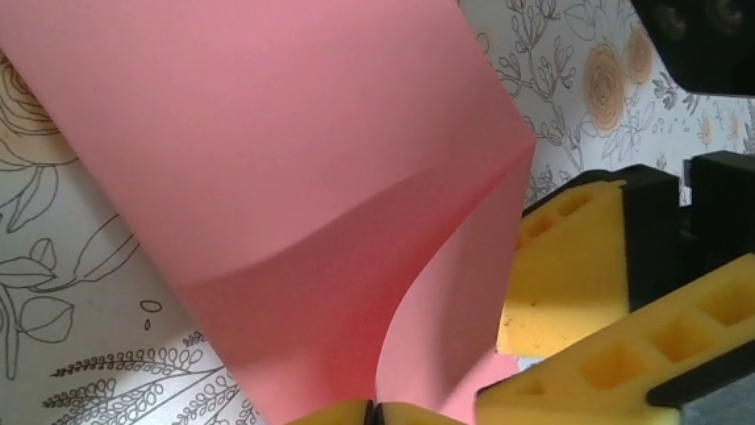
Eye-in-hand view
how much distance between gripper fingers and the paper at (299, 124)
Answer: 7 centimeters
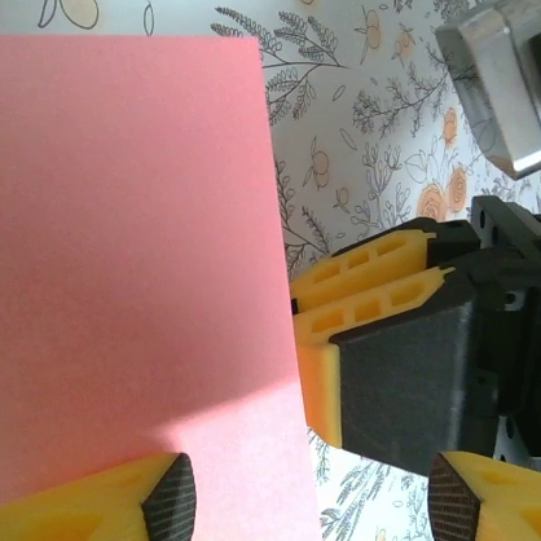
how much distance between gripper fingers and the paper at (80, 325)
Answer: 5 centimeters
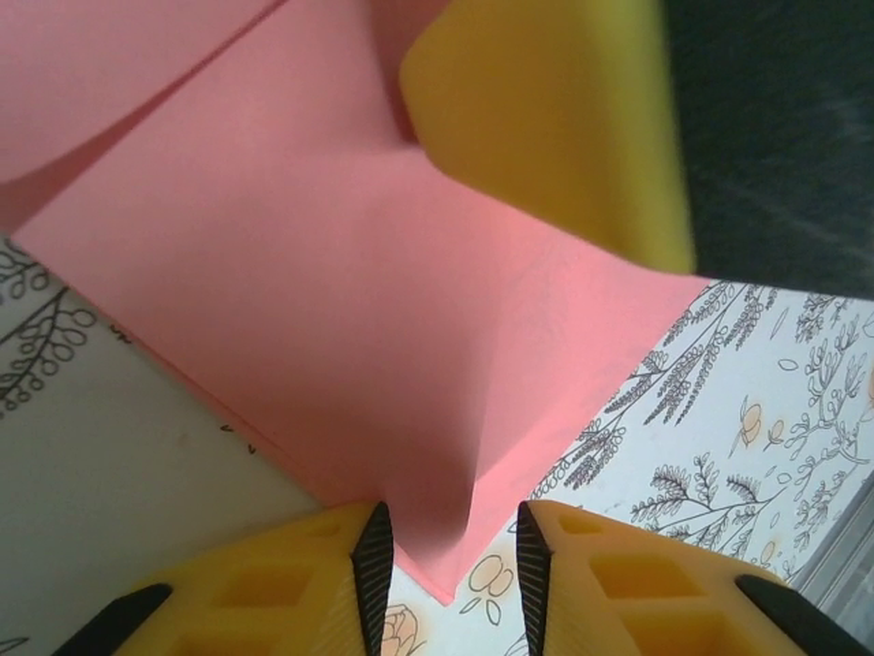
how much distance between gripper fingers and the paper at (414, 342)
Answer: 3 centimeters
